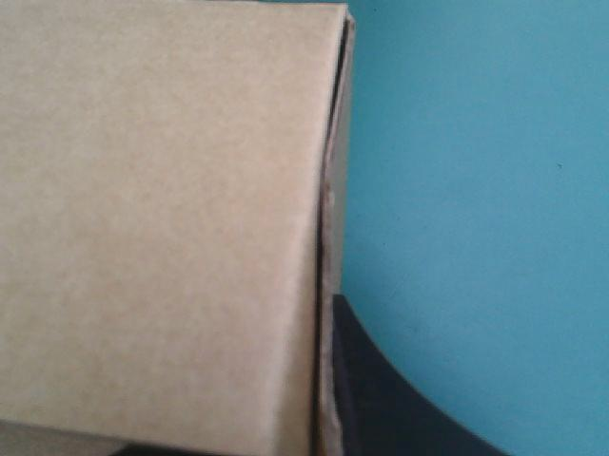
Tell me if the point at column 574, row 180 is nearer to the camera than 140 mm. no
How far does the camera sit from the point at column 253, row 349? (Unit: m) I'd estimate 0.065 m.
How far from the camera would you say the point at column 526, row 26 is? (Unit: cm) Close to 28.8 cm.
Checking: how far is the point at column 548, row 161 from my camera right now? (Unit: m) The point at column 548, row 161 sits about 0.258 m away.
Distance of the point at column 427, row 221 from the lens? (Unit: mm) I'd say 259 mm.
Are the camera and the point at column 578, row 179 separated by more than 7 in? yes
